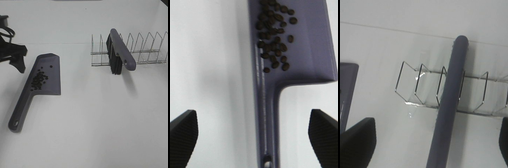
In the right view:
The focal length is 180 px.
For alignment with the brush handle located at (449,111), what lateral step should the arm take? Answer in centimetres. Use signs: + is right.
+2.4
How far is the brush handle located at (449,111) beyond where the jaws currently end, along the gripper axis? Answer in centimetres.
17.7
